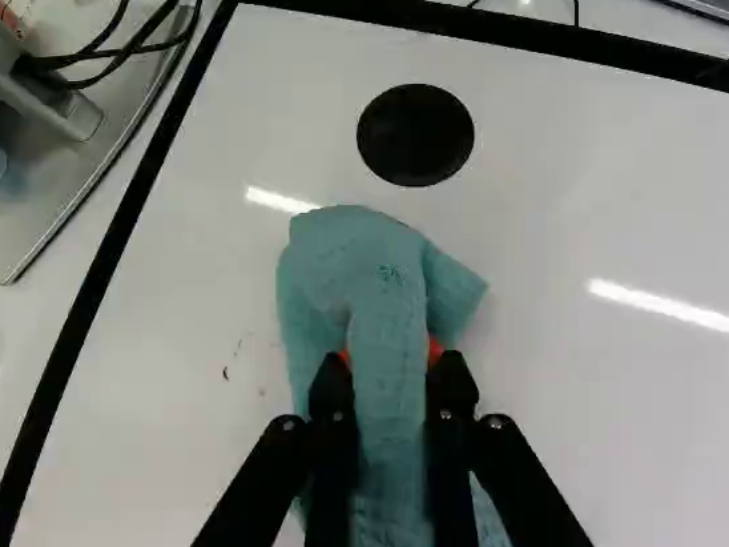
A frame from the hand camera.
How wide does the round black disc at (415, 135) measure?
89 millimetres
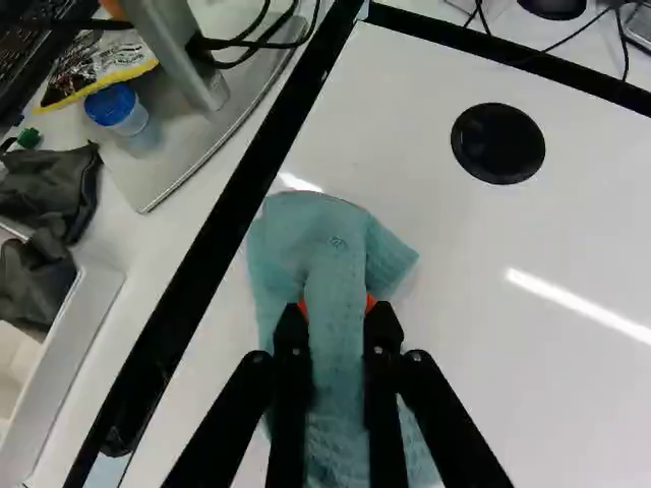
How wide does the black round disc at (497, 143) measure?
90 millimetres
